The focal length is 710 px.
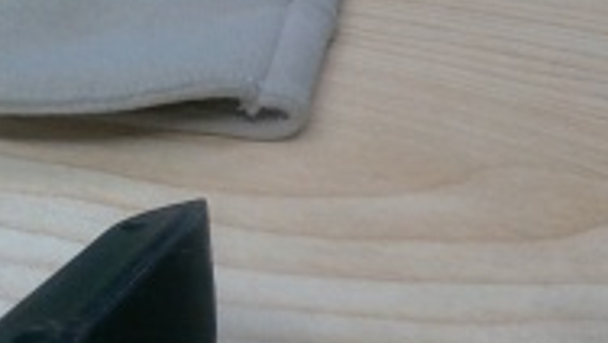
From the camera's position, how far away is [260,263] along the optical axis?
14.8 centimetres

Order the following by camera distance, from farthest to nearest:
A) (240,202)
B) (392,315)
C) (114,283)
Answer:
(240,202)
(392,315)
(114,283)

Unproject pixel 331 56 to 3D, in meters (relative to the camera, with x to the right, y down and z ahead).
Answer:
(0.008, -0.032, 0.199)

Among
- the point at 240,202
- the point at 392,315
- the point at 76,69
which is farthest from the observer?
the point at 76,69

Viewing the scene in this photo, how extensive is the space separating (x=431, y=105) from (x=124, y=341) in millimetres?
125

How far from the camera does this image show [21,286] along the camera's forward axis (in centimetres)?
14.7

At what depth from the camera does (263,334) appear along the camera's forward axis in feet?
0.446

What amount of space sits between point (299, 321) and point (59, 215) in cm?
5.8

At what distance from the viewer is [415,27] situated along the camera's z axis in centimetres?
20.8

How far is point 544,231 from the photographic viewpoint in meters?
0.151

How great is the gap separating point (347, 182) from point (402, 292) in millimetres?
33

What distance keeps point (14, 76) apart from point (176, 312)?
115mm

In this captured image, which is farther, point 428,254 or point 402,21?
point 402,21

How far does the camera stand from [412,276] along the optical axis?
0.471 feet

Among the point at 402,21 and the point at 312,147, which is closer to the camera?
the point at 312,147

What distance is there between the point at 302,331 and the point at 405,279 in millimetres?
24

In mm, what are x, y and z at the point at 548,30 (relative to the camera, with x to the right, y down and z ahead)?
(74, -43, 207)

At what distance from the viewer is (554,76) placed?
0.192m

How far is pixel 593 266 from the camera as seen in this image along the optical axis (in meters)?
0.143

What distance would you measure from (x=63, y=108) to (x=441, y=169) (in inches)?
3.45

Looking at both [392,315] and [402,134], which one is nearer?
[392,315]

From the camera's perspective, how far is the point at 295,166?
168 mm

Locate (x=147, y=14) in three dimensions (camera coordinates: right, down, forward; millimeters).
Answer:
(-39, -40, 193)
